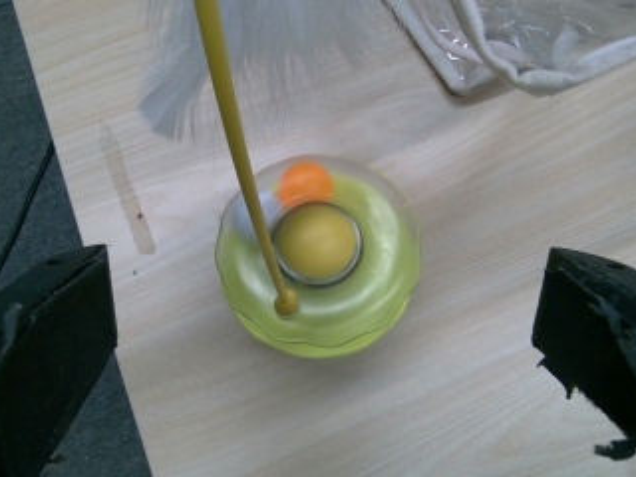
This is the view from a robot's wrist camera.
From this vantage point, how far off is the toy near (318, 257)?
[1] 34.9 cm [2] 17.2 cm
2
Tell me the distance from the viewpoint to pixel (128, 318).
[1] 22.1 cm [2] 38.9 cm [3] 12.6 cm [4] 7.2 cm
1
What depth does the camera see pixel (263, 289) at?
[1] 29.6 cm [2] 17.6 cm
2
